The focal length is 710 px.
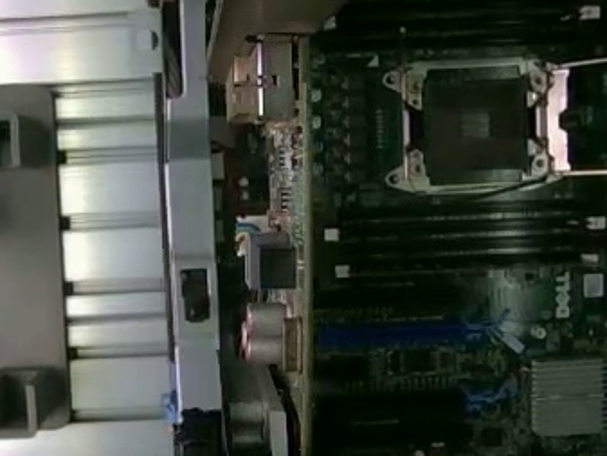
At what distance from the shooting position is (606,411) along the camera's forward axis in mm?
433

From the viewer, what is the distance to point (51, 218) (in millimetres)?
411

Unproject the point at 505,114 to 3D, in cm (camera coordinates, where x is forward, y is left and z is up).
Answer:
(41.9, -11.3, 6.5)

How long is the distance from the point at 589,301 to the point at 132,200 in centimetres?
27.6

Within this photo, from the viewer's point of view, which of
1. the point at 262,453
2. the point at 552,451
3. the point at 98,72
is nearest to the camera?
the point at 262,453

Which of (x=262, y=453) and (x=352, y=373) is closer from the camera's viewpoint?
(x=262, y=453)

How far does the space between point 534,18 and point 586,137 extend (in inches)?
2.93

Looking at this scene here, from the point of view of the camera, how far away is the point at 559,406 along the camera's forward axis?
43.0 centimetres

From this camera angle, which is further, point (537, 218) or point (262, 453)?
point (537, 218)

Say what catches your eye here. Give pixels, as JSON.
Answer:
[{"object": "gpu", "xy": [287, 202]}]

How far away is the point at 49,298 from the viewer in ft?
1.358

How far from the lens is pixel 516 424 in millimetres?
434

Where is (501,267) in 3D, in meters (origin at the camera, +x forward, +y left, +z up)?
(0.426, -0.113, -0.023)

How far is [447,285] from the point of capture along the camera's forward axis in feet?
1.386

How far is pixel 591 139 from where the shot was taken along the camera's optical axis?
0.428 metres

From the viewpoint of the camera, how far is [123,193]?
419mm

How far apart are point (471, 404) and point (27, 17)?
347mm

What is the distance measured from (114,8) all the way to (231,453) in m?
0.343
